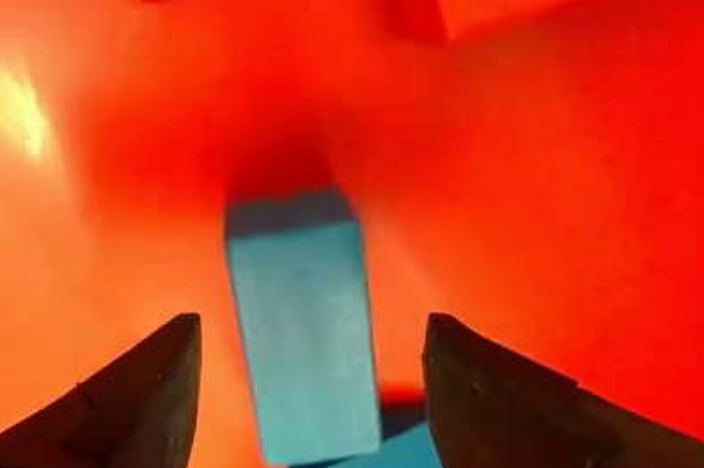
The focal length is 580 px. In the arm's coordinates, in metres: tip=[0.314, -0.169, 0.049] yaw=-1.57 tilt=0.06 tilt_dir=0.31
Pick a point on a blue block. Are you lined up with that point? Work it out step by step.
Blue block: pixel (300, 321)
Going straight down, the gripper lands at: (315, 298)
Error right in the image ≈ -0.004 m
Error up in the image ≈ -0.006 m
Image right, in the arm's axes = (cos(yaw), sin(yaw)) = (cos(-1.57), sin(-1.57)) = (0.001, -1.000)
Image up, in the arm's axes = (-sin(yaw), cos(yaw)) = (1.000, 0.001)
Move = error right × image right + error up × image up = -0.004 × (0.001, -1.000) + (-0.006) × (1.000, 0.001) = (-0.006, 0.004) m
Target = tip + move = (0.314, -0.169) + (-0.006, 0.004) = (0.308, -0.165) m
Distance to move = √((-0.006)² + 0.004²) = 0.007 m
Lined up (within 0.02 m)? 0.007 < 0.02, so yes
